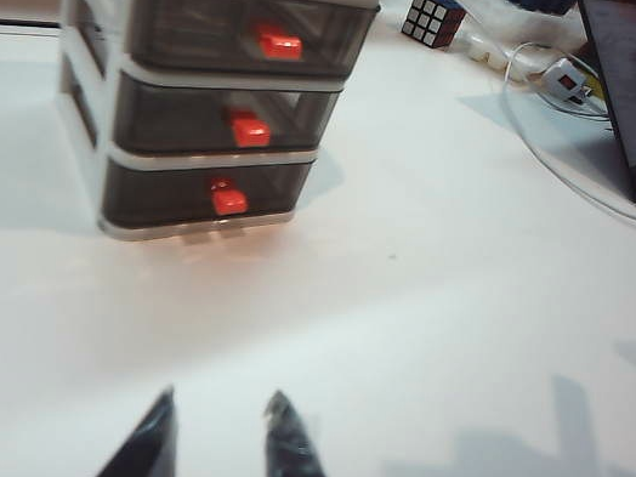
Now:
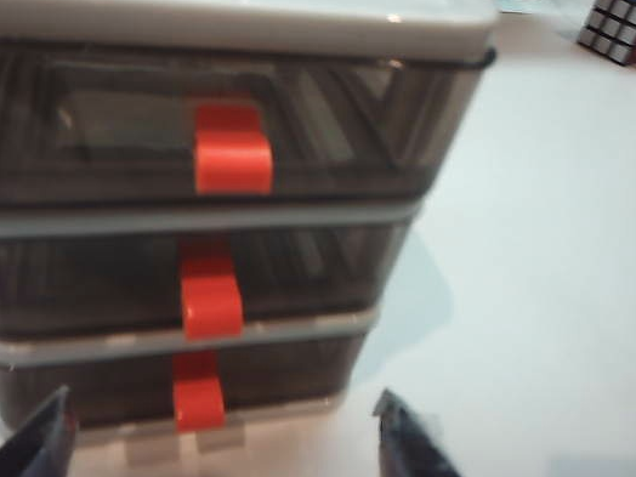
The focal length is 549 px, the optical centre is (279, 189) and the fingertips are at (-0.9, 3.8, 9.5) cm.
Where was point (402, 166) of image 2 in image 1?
[335, 65]
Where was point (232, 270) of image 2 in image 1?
[256, 117]
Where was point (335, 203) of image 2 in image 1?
[307, 79]
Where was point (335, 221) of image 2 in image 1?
[305, 90]
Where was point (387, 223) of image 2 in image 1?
[328, 94]
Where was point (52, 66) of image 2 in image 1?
out of view
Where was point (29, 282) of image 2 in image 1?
[151, 120]
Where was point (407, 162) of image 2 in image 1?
[337, 62]
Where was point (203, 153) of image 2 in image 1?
[267, 39]
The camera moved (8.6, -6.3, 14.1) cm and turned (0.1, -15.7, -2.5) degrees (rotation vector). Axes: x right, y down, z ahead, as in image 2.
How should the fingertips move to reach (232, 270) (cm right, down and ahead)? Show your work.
Same point in image 1: (256, 117)
Lens distortion: small
Without the rotation = (256, 117) rotated by (-0.1, 15.7, 2.5) degrees = (412, 118)
Shift in x = 412 - 232 = 180 px
Pixels from centre = 412 - 279 = 133 px
Depth = (focal length * move right - pixels from centre * move ahead) / shift = (549 * 8.6 - 133 * 14.1) / 180 = (4721.4 - 1875.3) / 180 = 2846.1 / 180 = 15.8 cm
Right of the camera = (x - centre x) * depth / focal length = (232 - 279) * 15.8 / 549 = -1.4 cm
Down from the camera = (y - centre y) * depth / focal length = (270 - 189) * 15.8 / 549 = 2.3 cm
From the fingertips = (right, down, depth) - fingertips = (-1.4, 2.3, 15.8) - (-0.9, 3.8, 9.5) = (-0.5, -1.5, 6.3) cm
Between the fingers? no
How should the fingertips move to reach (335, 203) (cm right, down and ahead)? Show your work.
Same point in image 1: (307, 79)
Lens distortion: small
Without the rotation = (307, 79) rotated by (-0.1, 15.7, 2.5) degrees = (469, 79)
Shift in x = 469 - 335 = 134 px
Pixels from centre = 469 - 279 = 190 px
Depth = (focal length * move right - pixels from centre * move ahead) / shift = (549 * 8.6 - 190 * 14.1) / 134 = (4721.4 - 2679) / 134 = 2042.4 / 134 = 15.2 cm
Right of the camera = (x - centre x) * depth / focal length = (335 - 279) * 15.2 / 549 = 1.6 cm
Down from the camera = (y - centre y) * depth / focal length = (203 - 189) * 15.2 / 549 = 0.4 cm
From the fingertips = (right, down, depth) - fingertips = (1.6, 0.4, 15.2) - (-0.9, 3.8, 9.5) = (2.5, -3.4, 5.7) cm
Between the fingers? no
